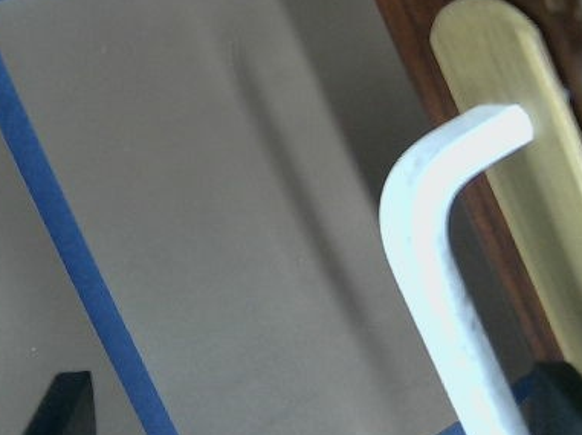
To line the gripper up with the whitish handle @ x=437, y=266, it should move 3 cm right and 3 cm up.
